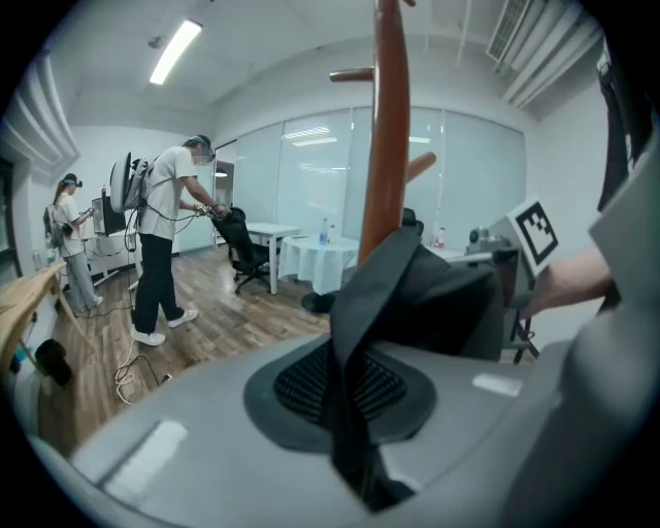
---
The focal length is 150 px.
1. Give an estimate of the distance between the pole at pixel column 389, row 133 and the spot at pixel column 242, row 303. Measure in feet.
roughly 6.3 feet
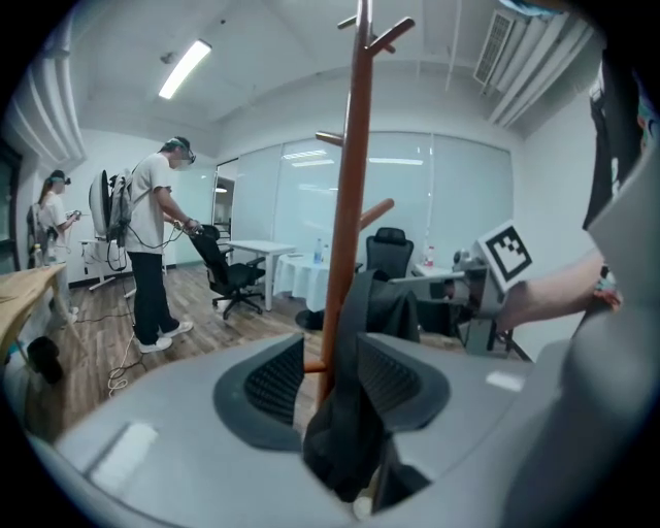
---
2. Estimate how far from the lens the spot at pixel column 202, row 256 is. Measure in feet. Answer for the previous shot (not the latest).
Depth: 9.4 feet.
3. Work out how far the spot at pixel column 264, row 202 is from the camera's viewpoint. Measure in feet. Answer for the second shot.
Approximately 8.0 feet.
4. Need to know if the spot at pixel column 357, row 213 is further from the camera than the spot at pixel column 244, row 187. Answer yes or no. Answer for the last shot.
No
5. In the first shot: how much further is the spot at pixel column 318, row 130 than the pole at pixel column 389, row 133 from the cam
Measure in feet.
It's 5.5 feet deeper.
